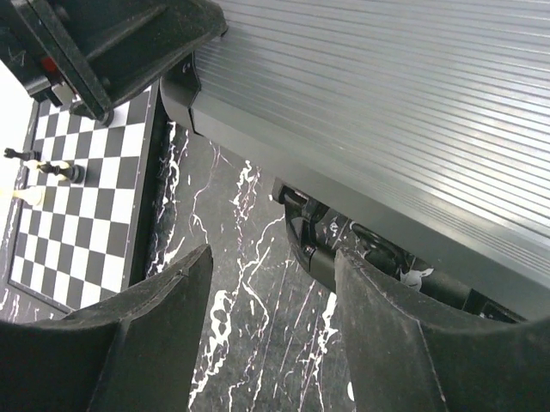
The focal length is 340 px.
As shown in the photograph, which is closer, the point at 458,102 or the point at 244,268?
the point at 458,102

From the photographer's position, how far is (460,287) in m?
0.187

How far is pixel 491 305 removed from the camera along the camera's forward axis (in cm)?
13.9

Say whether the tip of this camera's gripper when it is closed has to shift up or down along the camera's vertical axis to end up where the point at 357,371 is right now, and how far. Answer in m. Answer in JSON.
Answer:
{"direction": "down", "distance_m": 0.032}

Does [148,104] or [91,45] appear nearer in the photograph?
[91,45]

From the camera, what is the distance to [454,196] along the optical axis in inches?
4.23

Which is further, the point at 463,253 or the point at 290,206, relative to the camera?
the point at 290,206

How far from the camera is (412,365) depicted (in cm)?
6.3

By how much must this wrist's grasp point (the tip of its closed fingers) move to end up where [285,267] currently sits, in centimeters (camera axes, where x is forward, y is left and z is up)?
(10.7, -0.9, -2.4)

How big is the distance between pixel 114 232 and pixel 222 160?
0.148 m

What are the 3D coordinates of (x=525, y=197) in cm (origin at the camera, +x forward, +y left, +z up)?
(9.7, -7.3, 0.3)

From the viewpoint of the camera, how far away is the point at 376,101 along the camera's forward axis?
0.128m

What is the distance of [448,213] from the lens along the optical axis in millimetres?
108

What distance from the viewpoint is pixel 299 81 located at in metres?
0.149

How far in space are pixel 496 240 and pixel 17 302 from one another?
2.139ft

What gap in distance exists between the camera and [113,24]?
14.5cm

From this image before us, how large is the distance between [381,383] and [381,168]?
72 mm

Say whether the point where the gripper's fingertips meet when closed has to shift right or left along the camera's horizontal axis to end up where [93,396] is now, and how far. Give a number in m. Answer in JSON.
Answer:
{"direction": "left", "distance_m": 0.030}

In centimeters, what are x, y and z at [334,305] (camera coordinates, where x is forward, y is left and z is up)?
(23.1, -4.1, -6.6)

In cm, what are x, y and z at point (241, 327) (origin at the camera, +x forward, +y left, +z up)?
(27.3, 2.8, -9.6)

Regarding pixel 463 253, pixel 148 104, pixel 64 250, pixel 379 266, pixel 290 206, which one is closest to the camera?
pixel 463 253

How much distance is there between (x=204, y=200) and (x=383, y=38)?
224 mm

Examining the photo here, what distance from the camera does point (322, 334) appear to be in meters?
0.233

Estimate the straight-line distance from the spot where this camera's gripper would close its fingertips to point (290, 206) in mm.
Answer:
67

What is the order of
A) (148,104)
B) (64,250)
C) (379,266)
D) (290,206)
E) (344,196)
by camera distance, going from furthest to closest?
1. (64,250)
2. (148,104)
3. (290,206)
4. (379,266)
5. (344,196)

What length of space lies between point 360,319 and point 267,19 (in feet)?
0.477

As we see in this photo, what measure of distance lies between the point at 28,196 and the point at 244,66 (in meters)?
0.449
